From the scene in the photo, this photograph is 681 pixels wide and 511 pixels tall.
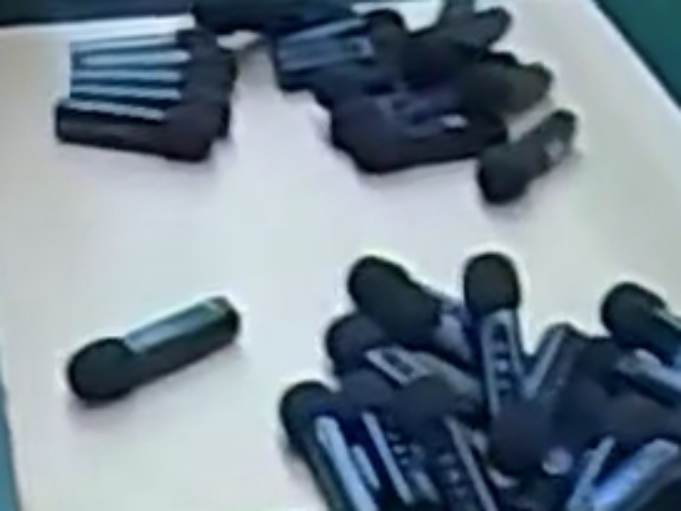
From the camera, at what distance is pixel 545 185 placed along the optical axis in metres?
0.722

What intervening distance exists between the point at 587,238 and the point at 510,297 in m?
0.124

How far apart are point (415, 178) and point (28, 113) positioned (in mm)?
169

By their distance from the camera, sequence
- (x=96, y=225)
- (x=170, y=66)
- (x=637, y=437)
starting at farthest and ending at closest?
(x=170, y=66)
(x=96, y=225)
(x=637, y=437)

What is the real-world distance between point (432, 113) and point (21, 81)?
180 mm

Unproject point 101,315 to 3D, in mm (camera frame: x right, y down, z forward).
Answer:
(-81, 21, 620)

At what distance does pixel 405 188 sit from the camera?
71.1 centimetres

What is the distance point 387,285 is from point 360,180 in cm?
8.2

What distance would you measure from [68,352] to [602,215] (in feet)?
0.743

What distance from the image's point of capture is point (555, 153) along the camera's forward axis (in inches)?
28.85

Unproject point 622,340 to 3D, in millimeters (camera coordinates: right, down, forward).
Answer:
(94, 28, 598)

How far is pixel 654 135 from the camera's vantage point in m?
0.729

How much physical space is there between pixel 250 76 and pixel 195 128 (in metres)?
0.063

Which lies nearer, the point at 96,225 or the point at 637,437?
the point at 637,437

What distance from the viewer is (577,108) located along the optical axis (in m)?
0.759

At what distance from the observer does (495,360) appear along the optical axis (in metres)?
0.587

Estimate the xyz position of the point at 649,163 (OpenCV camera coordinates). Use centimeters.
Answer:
(12.4, -3.7, 72.4)

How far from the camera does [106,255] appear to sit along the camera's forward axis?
66.1cm

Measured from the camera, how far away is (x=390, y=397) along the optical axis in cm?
57.5

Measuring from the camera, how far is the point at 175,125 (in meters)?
0.741

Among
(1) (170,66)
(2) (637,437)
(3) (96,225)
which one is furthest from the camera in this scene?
(1) (170,66)

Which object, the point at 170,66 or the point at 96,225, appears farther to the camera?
the point at 170,66
